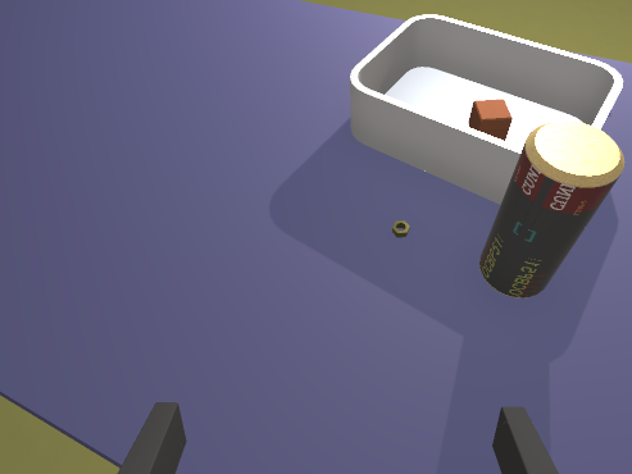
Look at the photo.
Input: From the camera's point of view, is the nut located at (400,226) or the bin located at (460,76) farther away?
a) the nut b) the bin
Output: b
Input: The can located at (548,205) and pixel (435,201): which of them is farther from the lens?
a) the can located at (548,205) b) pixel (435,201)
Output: b
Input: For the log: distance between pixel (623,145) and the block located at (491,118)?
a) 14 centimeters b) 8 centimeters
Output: a
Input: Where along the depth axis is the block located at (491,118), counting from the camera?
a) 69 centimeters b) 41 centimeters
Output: b
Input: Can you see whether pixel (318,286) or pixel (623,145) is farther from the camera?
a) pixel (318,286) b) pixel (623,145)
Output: b
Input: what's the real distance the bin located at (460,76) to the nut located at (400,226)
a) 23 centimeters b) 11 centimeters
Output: a
